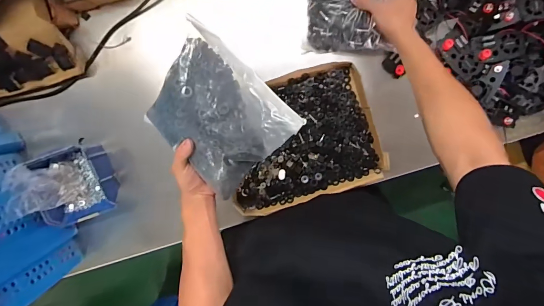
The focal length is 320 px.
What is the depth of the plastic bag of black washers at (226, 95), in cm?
48.6
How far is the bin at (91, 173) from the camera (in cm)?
62.3
